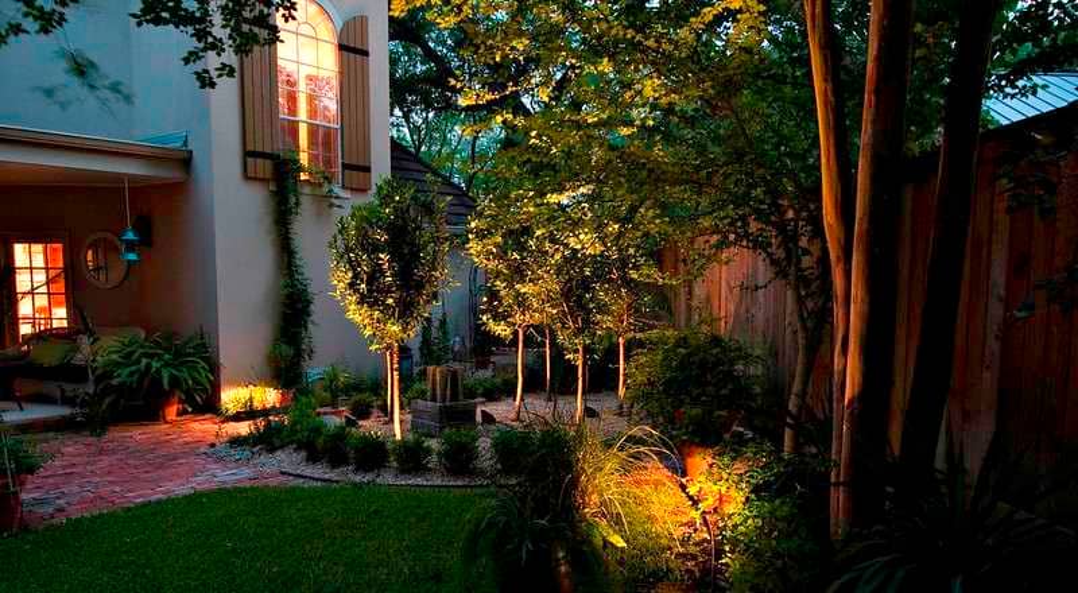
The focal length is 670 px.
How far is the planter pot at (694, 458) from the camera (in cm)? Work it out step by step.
Endpoints: (693, 442), (693, 479)
True span: about 24.7 cm
Span in pixels = 479 - 442 = 37 px
Depth = focal length * true span / span in pixels = 670 * 24.7 / 37 = 447.3 cm
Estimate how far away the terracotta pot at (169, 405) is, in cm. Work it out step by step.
Endpoints: (172, 391), (168, 422)
True span: about 35.7 cm
Span in pixels = sqrt((172 - 168)^2 + (422 - 391)^2) = 31 px
Depth = focal length * true span / span in pixels = 670 * 35.7 / 31 = 771.6 cm
